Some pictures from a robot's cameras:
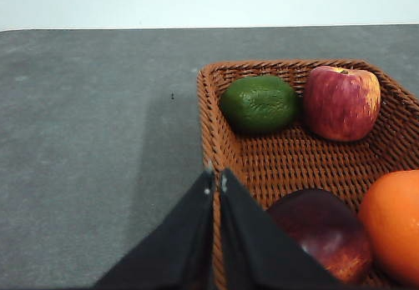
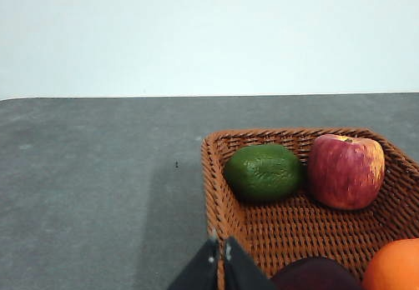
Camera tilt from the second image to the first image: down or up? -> down
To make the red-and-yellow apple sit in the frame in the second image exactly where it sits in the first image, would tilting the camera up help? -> no
